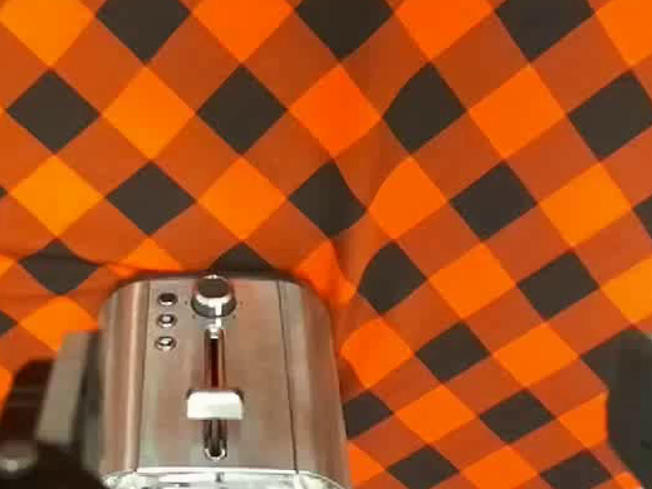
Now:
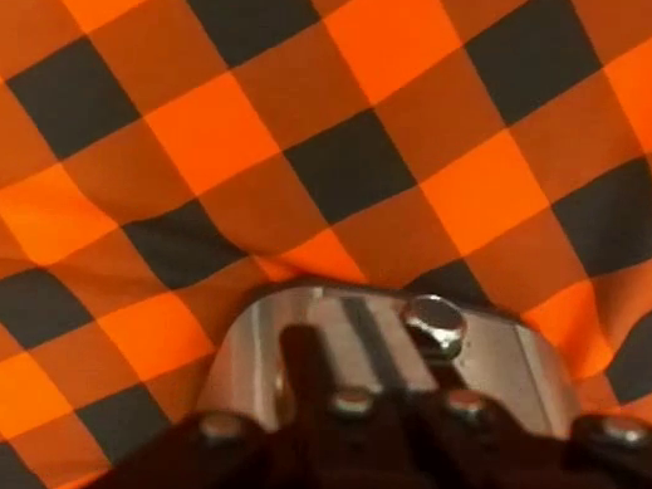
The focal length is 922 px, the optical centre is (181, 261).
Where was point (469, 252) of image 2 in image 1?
[245, 236]
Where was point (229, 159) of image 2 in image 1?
[71, 208]
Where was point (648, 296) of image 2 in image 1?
[368, 243]
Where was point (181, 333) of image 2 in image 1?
[76, 321]
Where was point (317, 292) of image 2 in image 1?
[137, 288]
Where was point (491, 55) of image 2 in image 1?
[215, 116]
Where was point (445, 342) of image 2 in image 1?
[218, 307]
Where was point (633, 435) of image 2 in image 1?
on the gripper
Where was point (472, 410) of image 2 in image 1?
on the gripper
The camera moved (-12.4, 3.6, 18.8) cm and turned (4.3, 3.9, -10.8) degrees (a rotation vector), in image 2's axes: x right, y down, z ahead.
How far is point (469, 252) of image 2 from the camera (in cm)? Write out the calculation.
Match in image 1: (245, 236)
Lens distortion: small
With the camera's turn undone = (245, 236) rotated by (-4.3, -3.9, 10.8) degrees = (180, 311)
Parallax in x = 180 − 469 = -289 px
Pixels from centre = 180 − 181 = -1 px
Depth = (focal length × move right − pixels from centre × move ahead) / parallax = (922 × (-12.4) − (-1) × 18.8) / (-289) = (-11432.8 − (-18.8)) / (-289) = -11414 / (-289) = 39.5 cm
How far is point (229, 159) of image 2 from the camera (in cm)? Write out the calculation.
Match in image 1: (71, 208)
Lens distortion: small
With the camera's turn undone = (71, 208) rotated by (-4.3, -3.9, 10.8) degrees = (13, 251)
Parallax in x = 13 − 229 = -216 px
Pixels from centre = 13 − 181 = -168 px
Depth = (focal length × move right − pixels from centre × move ahead) / parallax = (922 × (-12.4) − (-168) × 18.8) / (-216) = (-11432.8 − (-3158.4)) / (-216) = -8274.4 / (-216) = 38.3 cm
